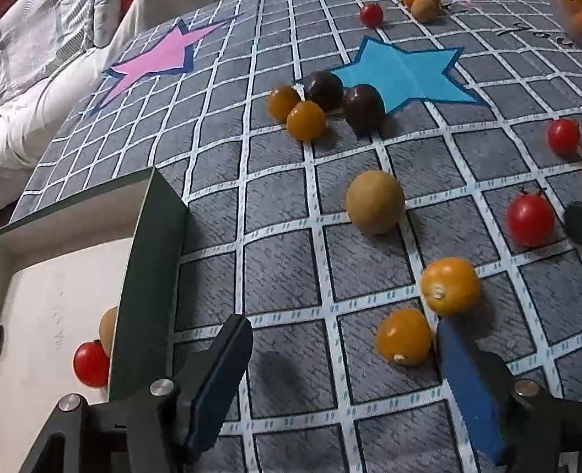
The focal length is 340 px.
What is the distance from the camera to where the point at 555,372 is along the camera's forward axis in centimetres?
9.0

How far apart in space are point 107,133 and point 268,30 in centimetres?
20.0

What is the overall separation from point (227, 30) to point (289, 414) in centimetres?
40.8

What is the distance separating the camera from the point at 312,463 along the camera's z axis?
0.103 m

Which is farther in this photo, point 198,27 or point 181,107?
point 198,27

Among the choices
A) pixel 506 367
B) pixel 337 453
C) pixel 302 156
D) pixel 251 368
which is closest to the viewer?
pixel 506 367

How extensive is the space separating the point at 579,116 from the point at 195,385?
246 mm

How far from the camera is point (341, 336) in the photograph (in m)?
0.127

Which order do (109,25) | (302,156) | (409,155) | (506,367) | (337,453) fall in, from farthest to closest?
(109,25), (302,156), (409,155), (337,453), (506,367)

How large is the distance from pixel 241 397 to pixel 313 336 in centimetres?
3.9

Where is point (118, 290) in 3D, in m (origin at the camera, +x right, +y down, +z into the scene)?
(-0.097, 0.030, 0.172)

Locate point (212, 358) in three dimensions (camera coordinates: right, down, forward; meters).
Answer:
(-0.023, 0.034, 0.091)

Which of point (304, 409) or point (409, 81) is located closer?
point (304, 409)

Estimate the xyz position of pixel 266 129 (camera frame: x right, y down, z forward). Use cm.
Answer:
(-1.7, -6.9, 21.4)

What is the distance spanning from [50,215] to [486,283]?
10.29 inches

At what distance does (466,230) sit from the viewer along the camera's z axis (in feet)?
0.442

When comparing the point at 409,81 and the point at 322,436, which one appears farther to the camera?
the point at 409,81

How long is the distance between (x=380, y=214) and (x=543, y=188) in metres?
0.088

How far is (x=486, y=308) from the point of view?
114 millimetres

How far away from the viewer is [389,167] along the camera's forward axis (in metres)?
0.165

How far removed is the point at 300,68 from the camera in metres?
0.248

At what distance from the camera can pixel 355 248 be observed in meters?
0.147

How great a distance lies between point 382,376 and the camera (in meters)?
0.114
